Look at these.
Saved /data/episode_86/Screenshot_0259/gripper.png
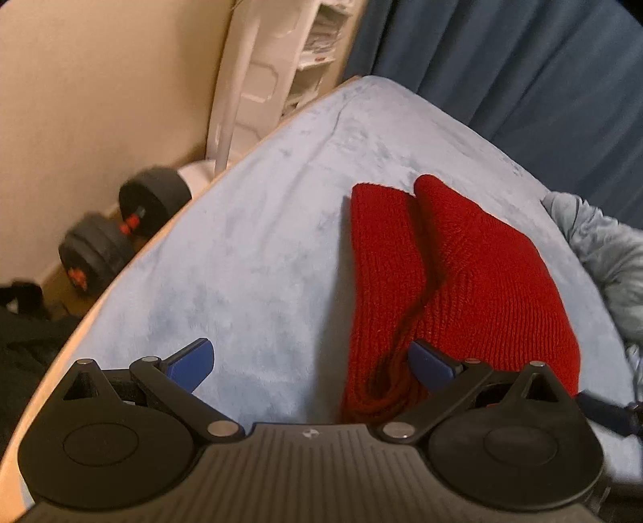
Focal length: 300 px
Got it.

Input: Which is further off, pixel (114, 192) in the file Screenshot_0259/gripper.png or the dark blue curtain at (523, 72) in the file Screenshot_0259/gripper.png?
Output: The dark blue curtain at (523, 72) in the file Screenshot_0259/gripper.png.
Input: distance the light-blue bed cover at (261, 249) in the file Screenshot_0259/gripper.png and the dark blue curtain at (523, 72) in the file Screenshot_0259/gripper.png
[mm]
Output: 1377mm.
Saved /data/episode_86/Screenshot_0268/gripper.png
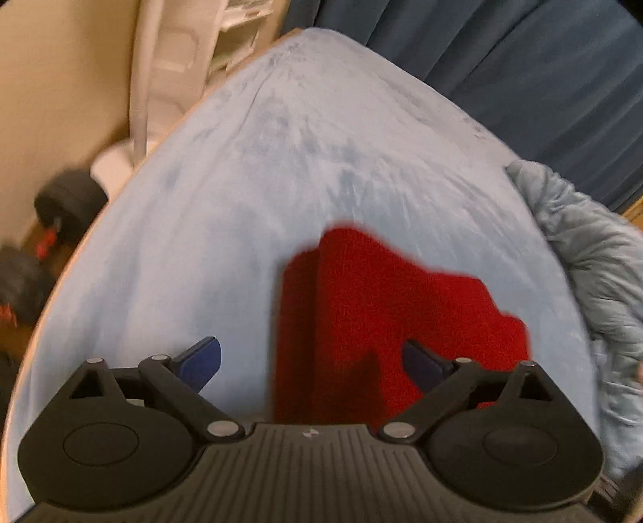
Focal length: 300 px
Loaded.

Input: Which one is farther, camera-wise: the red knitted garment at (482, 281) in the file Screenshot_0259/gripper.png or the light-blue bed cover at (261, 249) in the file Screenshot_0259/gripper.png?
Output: The light-blue bed cover.
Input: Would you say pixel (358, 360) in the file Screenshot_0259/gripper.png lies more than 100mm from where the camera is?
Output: Yes.
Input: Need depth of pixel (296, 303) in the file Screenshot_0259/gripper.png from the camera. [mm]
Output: 234mm.
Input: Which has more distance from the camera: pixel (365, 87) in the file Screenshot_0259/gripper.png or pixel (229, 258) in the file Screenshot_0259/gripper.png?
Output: Pixel (365, 87) in the file Screenshot_0259/gripper.png.
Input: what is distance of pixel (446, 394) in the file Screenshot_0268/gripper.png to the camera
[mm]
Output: 75mm.
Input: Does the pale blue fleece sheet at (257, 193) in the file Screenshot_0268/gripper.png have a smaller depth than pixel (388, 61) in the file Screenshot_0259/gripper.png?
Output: Yes.
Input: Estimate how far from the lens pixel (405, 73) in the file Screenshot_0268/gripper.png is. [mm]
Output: 885mm.
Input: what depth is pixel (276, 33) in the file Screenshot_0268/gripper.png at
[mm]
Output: 903mm.
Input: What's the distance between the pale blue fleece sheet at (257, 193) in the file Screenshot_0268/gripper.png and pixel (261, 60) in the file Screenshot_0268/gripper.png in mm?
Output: 407mm.
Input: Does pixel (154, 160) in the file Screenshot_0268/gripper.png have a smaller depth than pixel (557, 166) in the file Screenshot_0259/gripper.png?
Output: Yes.
